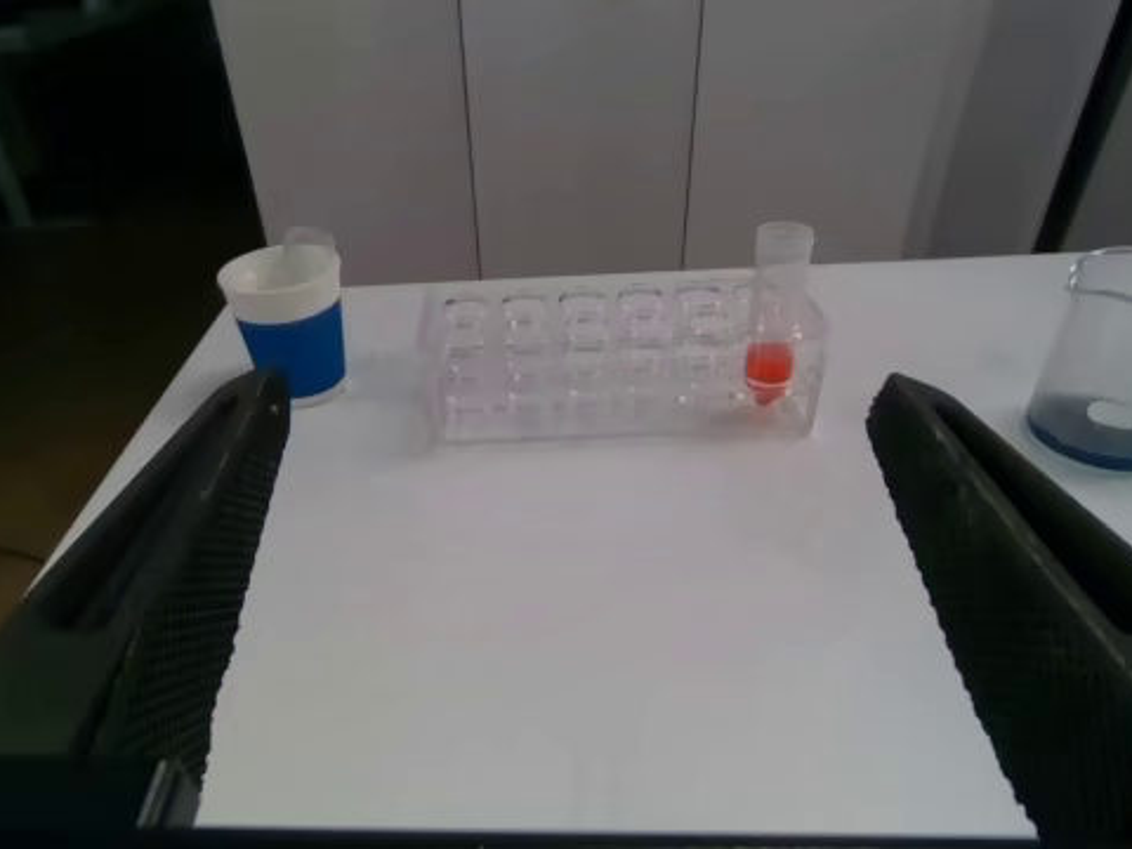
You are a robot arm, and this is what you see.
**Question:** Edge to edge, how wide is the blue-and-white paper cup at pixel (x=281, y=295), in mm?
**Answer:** 61

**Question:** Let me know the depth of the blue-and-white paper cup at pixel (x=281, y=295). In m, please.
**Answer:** 0.466

